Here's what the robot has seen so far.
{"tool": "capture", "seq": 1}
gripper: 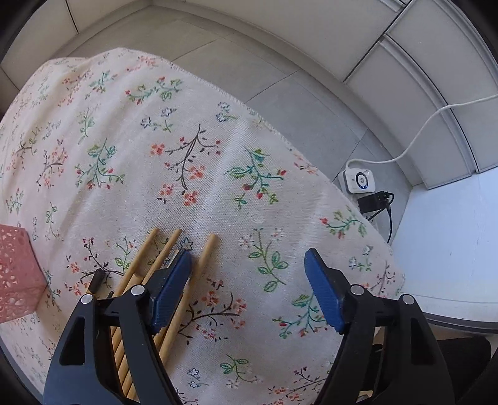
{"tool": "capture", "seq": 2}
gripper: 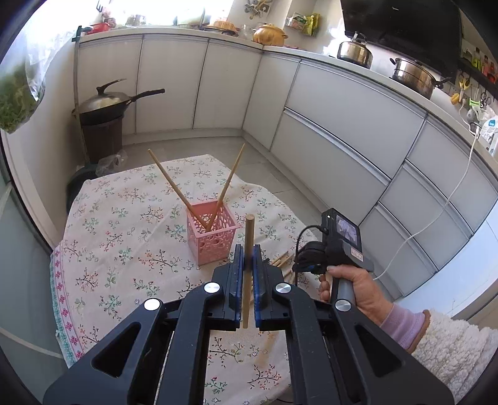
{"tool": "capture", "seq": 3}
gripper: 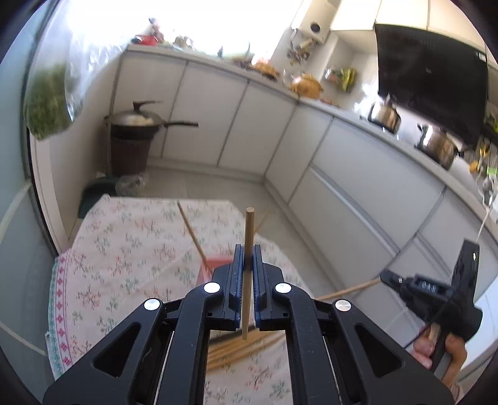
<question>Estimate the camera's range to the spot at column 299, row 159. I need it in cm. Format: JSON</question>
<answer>{"value_cm": 118.2}</answer>
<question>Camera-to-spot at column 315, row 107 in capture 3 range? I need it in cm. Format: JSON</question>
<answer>{"value_cm": 105.6}</answer>
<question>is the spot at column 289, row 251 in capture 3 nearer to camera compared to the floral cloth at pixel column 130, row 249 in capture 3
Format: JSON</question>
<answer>{"value": false}</answer>
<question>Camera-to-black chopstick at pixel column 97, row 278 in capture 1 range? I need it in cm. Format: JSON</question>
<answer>{"value_cm": 9.8}</answer>
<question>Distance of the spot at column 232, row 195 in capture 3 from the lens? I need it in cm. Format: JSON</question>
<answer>{"value_cm": 127.9}</answer>
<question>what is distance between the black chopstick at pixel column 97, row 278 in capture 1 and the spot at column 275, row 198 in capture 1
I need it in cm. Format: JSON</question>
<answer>{"value_cm": 14.4}</answer>
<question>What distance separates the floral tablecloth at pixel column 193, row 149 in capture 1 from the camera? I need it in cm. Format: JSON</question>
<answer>{"value_cm": 12.9}</answer>
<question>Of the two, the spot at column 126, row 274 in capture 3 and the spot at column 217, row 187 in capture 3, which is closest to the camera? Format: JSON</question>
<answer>{"value": "spot at column 126, row 274 in capture 3"}</answer>
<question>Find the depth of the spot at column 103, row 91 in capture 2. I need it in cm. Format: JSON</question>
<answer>{"value_cm": 64.5}</answer>
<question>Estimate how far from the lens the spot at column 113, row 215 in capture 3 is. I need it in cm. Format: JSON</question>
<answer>{"value_cm": 42.3}</answer>
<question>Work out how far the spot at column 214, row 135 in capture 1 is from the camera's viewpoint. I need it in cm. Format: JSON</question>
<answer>{"value_cm": 13.3}</answer>
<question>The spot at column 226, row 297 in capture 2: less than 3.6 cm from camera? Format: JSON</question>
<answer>{"value": false}</answer>
